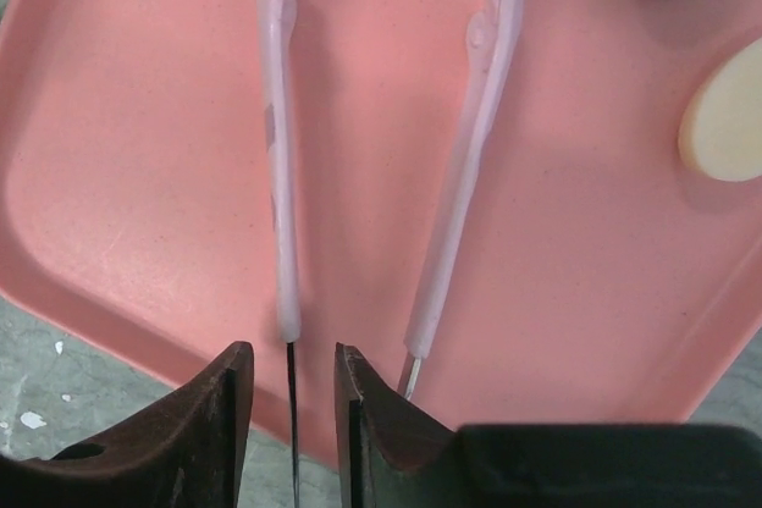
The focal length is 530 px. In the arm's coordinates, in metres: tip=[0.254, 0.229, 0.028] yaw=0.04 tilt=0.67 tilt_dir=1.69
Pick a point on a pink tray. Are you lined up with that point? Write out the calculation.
Pink tray: pixel (630, 265)
Where the gripper would land if lowered straight down: (299, 340)
Error right in the image: about 0.099 m
Error up in the image: about 0.024 m
Image right, in the arm's axes = (cos(yaw), sin(yaw)) = (cos(0.04), sin(0.04)) = (0.999, 0.040)
Image up, in the arm's axes = (-sin(yaw), cos(yaw)) = (-0.040, 0.999)
Move = error right * image right + error up * image up = 0.099 * (0.999, 0.040) + 0.024 * (-0.040, 0.999) = (0.098, 0.028) m
New position = tip + move = (0.254, 0.229) + (0.098, 0.028) = (0.352, 0.257) m
Distance to move = sqrt(0.098^2 + 0.028^2) = 0.102 m
Lined up (within 0.02 m)? 0.102 >= 0.02, so no
